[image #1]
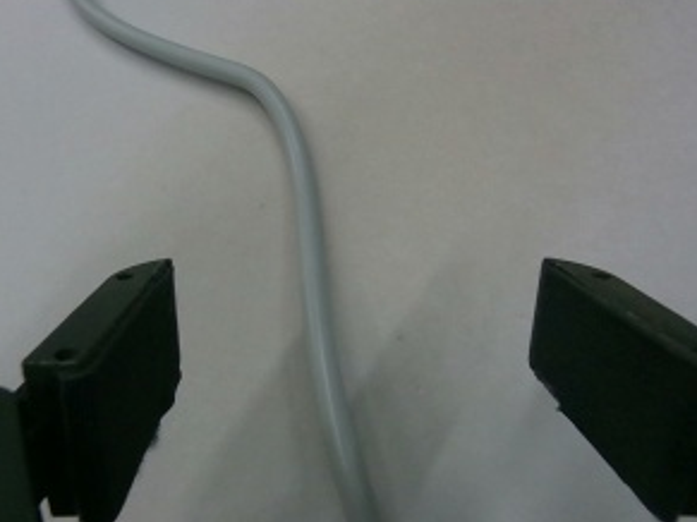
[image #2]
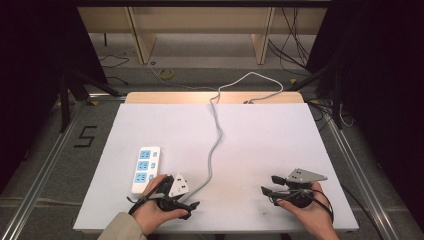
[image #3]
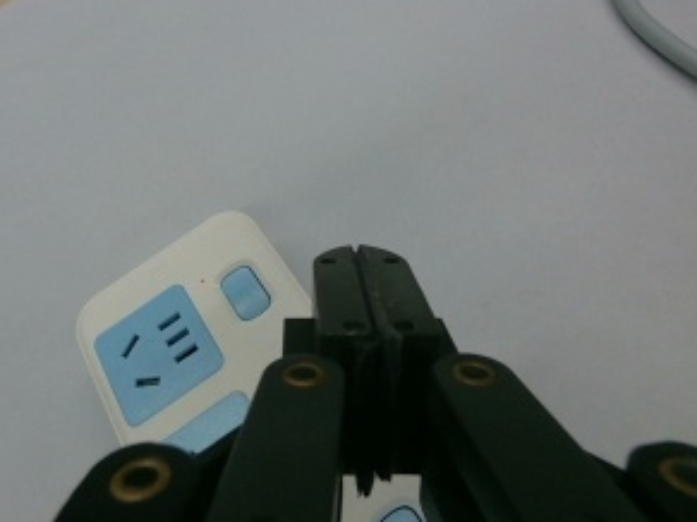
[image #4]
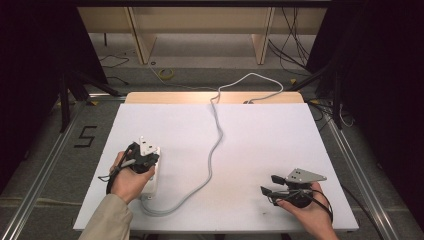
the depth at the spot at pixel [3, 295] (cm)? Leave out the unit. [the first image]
15.0

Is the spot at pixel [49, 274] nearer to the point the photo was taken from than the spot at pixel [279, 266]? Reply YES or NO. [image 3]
NO

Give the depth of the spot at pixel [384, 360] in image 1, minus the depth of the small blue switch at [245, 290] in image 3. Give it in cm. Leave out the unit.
-2.4

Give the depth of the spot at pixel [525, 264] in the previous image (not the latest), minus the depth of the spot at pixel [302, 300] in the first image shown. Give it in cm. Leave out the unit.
4.0

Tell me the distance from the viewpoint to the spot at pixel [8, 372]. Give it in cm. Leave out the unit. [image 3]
19.4

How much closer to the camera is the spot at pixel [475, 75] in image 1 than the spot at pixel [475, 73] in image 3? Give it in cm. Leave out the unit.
4.5

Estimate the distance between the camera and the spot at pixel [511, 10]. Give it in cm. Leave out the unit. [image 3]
23.6

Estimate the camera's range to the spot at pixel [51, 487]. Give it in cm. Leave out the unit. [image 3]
17.4

